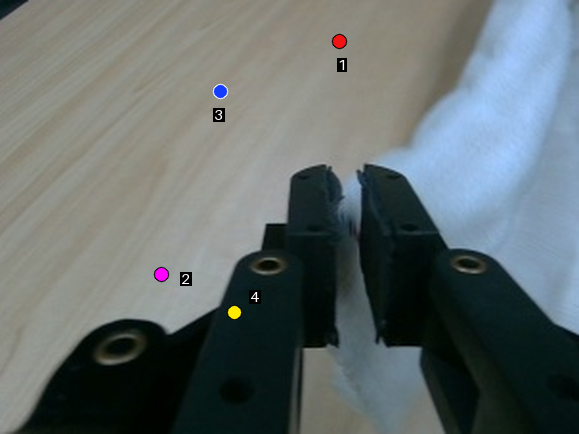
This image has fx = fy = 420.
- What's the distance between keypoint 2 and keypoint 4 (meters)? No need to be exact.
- 0.16 m.
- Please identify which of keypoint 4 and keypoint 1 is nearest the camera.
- Keypoint 4.
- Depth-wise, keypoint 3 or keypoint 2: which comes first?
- Keypoint 2.
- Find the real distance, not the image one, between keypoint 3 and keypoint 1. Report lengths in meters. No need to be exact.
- 0.09 m.
